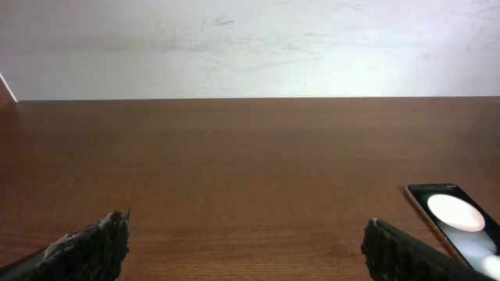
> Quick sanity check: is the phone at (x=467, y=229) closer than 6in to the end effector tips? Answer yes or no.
no
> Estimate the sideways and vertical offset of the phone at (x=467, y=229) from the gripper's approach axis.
right 9.7in, down 5.6in
